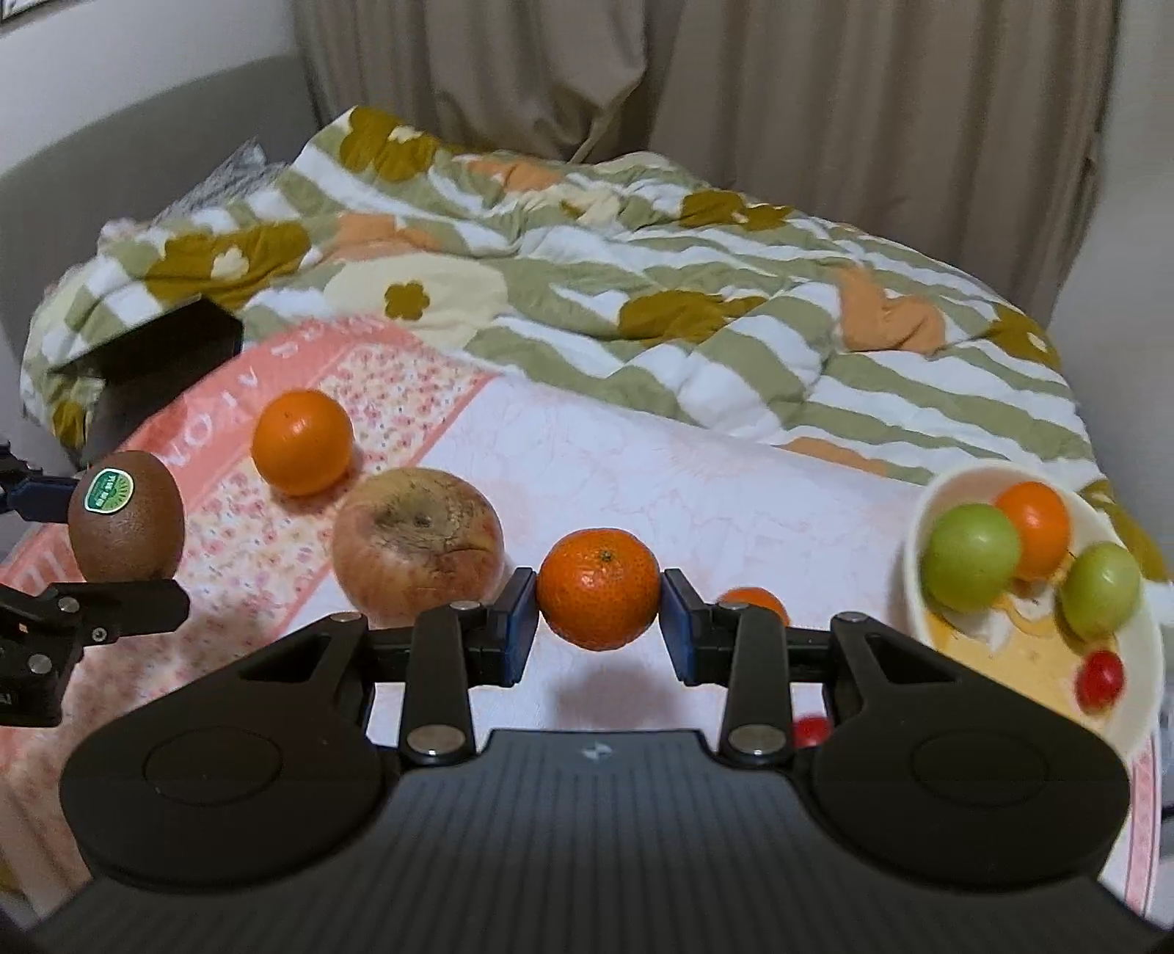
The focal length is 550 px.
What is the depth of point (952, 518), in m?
0.219
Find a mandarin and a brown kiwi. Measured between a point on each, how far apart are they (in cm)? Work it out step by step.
Mandarin: pixel (601, 577), depth: about 12.8 cm
Brown kiwi: pixel (124, 505), depth: about 12.2 cm
Gap across the image: about 14.8 cm
Depth gap = 12.8 - 12.2 = 0.6 cm
Distance = sqrt(gap across the image^2 + depth gap^2) = sqrt(14.8^2 + 0.6^2) = 14.8 cm
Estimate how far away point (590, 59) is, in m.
1.006
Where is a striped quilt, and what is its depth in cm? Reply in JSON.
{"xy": [629, 282], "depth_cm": 77.8}
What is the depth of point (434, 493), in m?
0.209
